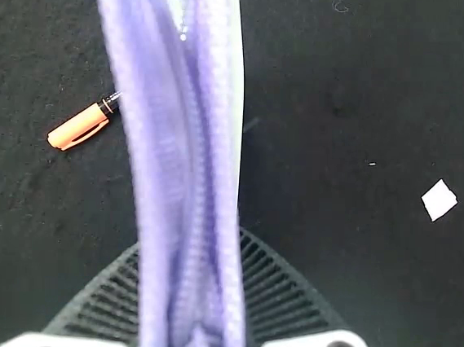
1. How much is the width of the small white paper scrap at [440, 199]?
around 0.023 m
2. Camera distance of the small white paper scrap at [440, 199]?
around 0.262 m
